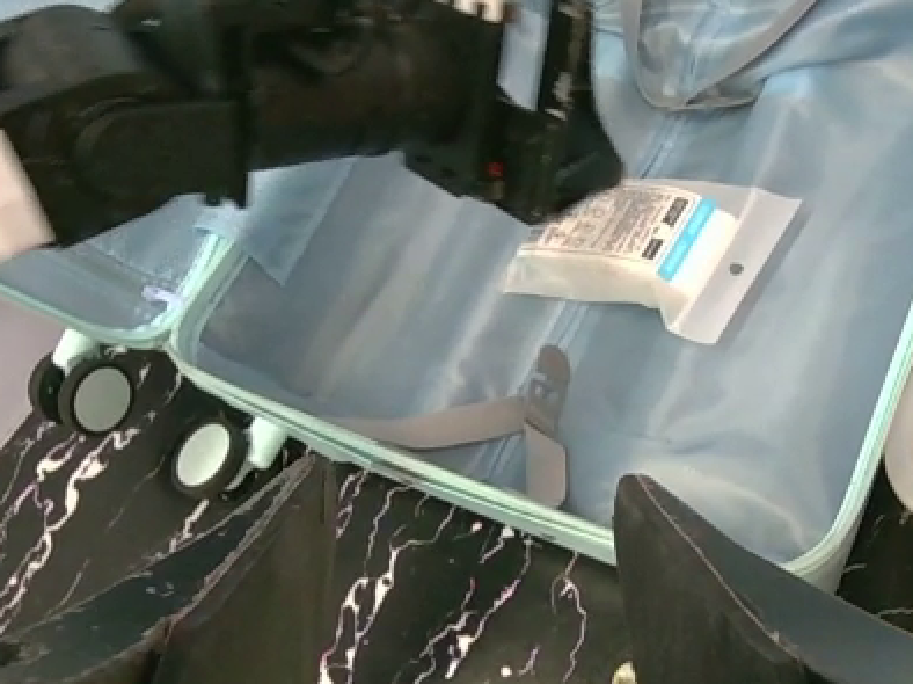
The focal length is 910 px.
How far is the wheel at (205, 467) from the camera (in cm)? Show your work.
Physical span ≈ 5.4 cm
Edges: (190, 497), (228, 422)
Span in pixels = √((228 - 190)² + (497 - 422)²) = 84 px
Distance from the camera = focal length · physical span / span in pixels = 910 · 5.4 / 84 = 58.5 cm
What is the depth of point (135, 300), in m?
0.577
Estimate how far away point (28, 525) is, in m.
0.691
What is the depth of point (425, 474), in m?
0.450
